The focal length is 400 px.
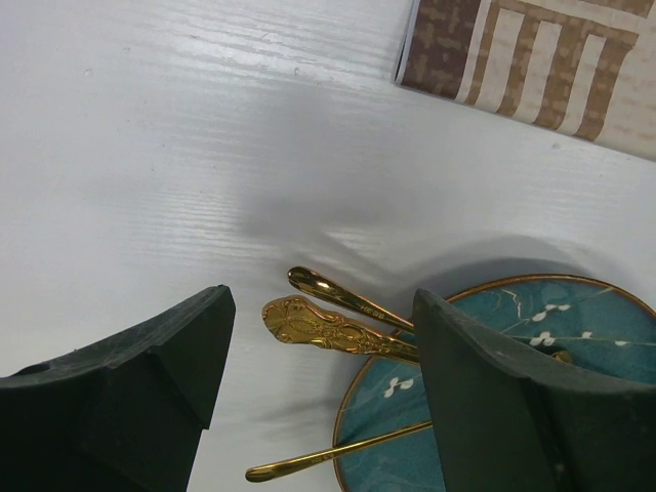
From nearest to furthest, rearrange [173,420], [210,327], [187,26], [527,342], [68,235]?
[173,420], [210,327], [187,26], [68,235], [527,342]

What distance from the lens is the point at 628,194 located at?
0.223m

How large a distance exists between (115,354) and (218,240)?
0.136m

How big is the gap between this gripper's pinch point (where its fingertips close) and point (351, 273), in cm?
8.2

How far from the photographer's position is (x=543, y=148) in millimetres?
211

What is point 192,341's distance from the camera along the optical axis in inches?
4.46

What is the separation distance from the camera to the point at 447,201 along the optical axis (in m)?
0.219

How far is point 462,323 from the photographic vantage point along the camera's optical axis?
106 mm

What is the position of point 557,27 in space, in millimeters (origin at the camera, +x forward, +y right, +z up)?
(190, 109, 106)

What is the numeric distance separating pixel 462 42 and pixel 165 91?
0.142 m

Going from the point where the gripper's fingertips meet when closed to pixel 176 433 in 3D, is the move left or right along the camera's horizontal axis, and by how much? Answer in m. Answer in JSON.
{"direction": "left", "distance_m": 0.034}

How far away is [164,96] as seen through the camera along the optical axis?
19.2 centimetres

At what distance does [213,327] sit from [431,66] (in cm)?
15.1

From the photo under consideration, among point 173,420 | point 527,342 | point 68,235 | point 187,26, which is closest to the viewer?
point 173,420

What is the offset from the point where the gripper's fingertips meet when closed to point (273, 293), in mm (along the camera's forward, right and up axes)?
(82, -27, -9)

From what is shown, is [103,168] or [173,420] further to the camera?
[103,168]

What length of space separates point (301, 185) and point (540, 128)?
12.7 cm

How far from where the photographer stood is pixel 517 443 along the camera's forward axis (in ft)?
0.214

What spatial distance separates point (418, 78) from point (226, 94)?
92mm

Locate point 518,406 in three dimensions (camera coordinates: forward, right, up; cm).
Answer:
(6.4, 3.0, -2.5)

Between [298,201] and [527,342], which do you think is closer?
[298,201]

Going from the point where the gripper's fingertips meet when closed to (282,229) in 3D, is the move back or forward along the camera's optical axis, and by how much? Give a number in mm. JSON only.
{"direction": "forward", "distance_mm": 69}

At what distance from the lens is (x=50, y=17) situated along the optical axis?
17.7 cm

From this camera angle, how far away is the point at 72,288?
0.222 metres

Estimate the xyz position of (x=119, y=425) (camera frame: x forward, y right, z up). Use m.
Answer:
(0.076, -0.039, -0.033)

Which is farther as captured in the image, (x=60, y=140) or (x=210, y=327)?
(x=60, y=140)

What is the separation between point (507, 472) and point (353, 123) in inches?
6.55
